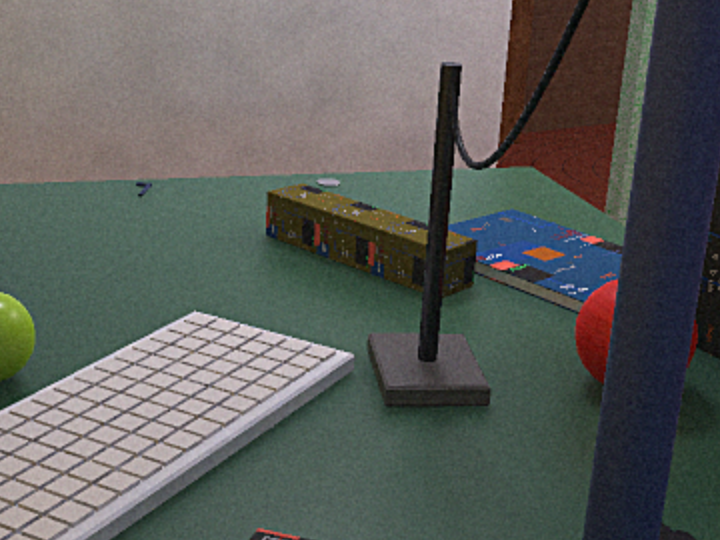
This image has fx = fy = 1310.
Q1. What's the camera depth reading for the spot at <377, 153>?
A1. 146.7 centimeters

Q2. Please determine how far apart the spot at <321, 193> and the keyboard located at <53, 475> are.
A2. 48.4 centimeters

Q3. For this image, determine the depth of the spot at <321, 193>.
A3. 112.6 centimeters

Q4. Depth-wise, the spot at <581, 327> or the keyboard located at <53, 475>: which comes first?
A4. the keyboard located at <53, 475>

